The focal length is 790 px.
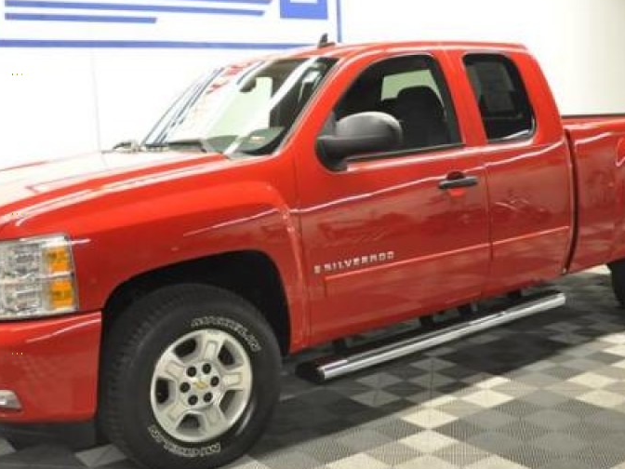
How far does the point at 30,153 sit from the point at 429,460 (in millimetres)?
3826

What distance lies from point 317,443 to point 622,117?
3.19 metres

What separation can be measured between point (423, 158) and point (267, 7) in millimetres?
3420

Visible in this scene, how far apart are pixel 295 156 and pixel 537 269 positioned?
66.0 inches

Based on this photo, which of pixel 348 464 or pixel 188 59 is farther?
pixel 188 59

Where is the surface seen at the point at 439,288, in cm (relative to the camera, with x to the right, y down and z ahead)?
(61, 26, 382)

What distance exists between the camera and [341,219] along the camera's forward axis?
3409mm

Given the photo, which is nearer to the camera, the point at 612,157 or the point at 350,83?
the point at 350,83

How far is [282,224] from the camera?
3.21 meters

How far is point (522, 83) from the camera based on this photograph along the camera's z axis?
14.4 ft

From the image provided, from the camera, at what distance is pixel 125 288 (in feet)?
9.96

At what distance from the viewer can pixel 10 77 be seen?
551 cm

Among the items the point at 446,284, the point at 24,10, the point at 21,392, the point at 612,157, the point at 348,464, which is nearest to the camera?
the point at 21,392

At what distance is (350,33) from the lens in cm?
731

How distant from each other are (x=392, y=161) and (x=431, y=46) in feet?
2.52

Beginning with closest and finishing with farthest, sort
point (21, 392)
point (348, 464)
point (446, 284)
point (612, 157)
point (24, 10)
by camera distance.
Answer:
point (21, 392) < point (348, 464) < point (446, 284) < point (612, 157) < point (24, 10)

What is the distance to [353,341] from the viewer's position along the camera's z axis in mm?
4839

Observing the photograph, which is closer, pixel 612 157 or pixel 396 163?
pixel 396 163

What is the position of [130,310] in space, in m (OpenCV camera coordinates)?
(-0.68, 0.28, 2.94)

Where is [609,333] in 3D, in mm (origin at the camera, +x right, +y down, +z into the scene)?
(1817, 606, 4853)

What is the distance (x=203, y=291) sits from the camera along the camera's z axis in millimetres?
3080

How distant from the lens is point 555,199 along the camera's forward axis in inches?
168

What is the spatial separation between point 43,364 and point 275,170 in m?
1.19
